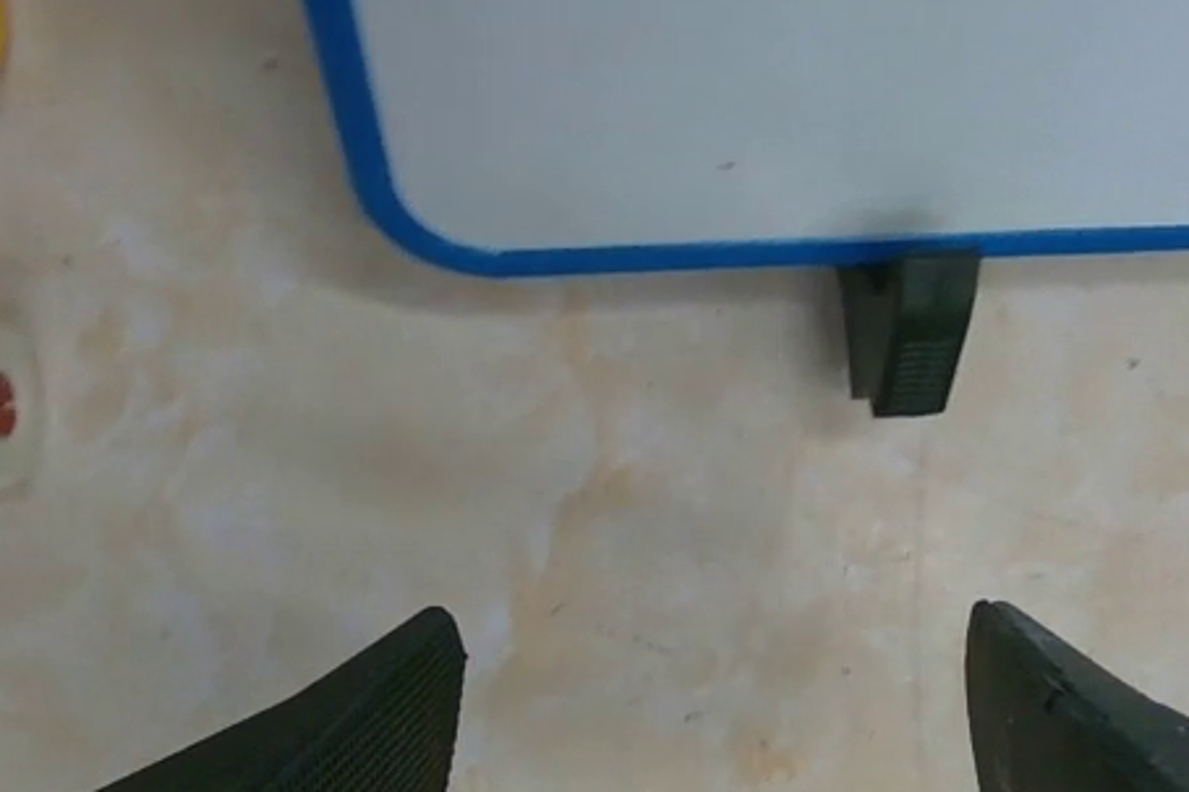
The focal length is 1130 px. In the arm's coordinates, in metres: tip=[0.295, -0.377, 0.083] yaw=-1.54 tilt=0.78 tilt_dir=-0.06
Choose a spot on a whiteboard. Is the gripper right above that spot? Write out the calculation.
Whiteboard: at (623, 56)
Going straight down, the gripper lands at: (683, 557)
Gap right in the image ≈ -0.012 m
Gap up in the image ≈ 0.075 m
Image right, in the arm's axes = (cos(yaw), sin(yaw)) = (cos(-1.54), sin(-1.54)) = (0.031, -1.000)
Image up, in the arm's axes = (-sin(yaw), cos(yaw)) = (1.000, 0.031)
Move = gap right · image right + gap up · image up = -0.012 · (0.031, -1.000) + 0.075 · (1.000, 0.031) = (0.075, 0.014) m
Goal = tip + move = (0.295, -0.377) + (0.075, 0.014) = (0.370, -0.363) m
Distance to move = √(0.075² + 0.014²) = 0.076 m
Lined up (within 0.02 m)? 0.076 ≥ 0.02, so no
